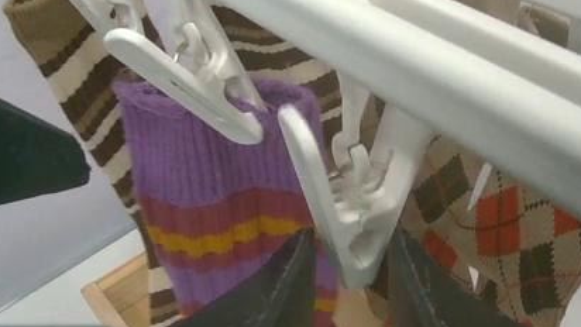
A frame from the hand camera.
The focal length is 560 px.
Sideways, where's the purple sock at (x=203, y=176) compared to the fingertips? Roughly is fine. Tell me briefly. -> Something like 5 cm to the left.
If the end effector travels 7 cm straight along where it's pointed, does it stop short of the purple sock at (x=203, y=176)? Return a boolean. -> false
Are my finger tips less than 1 cm off from the white clip at (x=358, y=207)? Return a boolean. -> false
